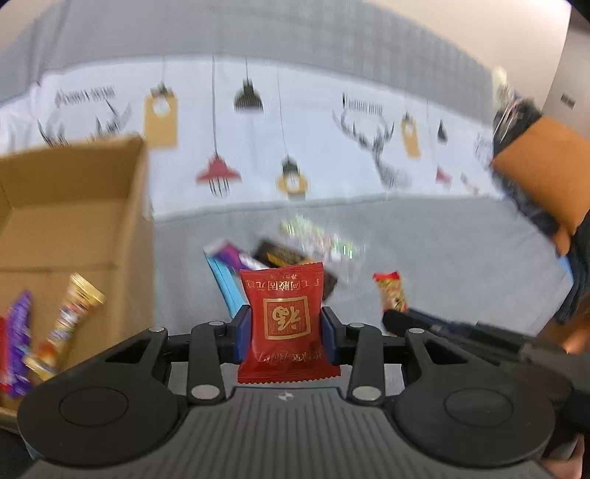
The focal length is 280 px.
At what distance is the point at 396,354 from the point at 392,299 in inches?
5.47

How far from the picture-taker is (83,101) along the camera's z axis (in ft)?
1.085

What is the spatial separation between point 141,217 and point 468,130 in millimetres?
1007

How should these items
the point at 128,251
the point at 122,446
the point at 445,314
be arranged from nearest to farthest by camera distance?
the point at 122,446 < the point at 128,251 < the point at 445,314

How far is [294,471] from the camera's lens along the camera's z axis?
0.037 m

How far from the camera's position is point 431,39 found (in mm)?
594

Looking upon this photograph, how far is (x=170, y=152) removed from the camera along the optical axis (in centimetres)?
41.6

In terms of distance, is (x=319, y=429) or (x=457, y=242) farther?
(x=457, y=242)

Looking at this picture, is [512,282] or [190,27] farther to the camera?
[512,282]

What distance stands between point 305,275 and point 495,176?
3.405 ft

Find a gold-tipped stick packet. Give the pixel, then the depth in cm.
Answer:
(70, 317), 19.7 cm

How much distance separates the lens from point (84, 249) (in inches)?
10.97

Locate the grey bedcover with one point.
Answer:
(443,251)

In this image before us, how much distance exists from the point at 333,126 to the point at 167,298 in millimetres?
477

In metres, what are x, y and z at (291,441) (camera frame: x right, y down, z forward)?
(0.000, 0.038, 0.044)

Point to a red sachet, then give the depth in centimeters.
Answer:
[285, 321], 14.6 centimeters

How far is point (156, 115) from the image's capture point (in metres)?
0.401

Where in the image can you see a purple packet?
(18, 346)

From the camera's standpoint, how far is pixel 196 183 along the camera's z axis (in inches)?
16.98

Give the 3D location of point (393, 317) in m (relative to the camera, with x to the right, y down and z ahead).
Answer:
(0.084, 0.056, 0.208)

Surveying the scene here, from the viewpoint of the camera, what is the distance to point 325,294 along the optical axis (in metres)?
0.349
